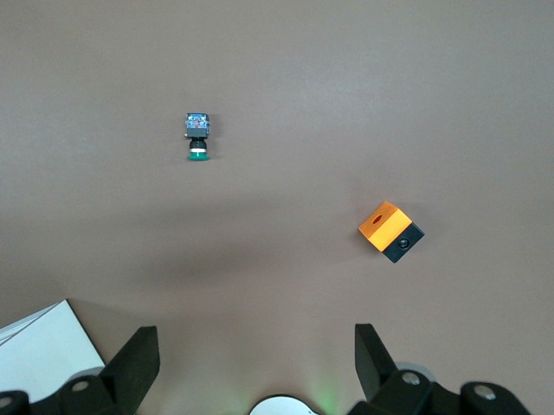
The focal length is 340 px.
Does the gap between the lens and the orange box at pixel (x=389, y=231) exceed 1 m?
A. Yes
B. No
B.
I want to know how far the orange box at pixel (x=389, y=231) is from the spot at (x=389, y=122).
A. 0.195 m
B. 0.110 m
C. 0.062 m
A.
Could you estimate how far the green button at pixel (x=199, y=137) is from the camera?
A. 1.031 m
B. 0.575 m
B.
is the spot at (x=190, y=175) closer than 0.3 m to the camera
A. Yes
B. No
B.
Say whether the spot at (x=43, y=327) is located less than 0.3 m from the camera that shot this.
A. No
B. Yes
A.
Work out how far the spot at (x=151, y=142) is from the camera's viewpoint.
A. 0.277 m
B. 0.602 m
B.
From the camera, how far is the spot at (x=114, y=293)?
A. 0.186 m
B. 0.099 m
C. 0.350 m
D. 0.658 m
D.
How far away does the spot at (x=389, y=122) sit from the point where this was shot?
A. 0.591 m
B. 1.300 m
A.
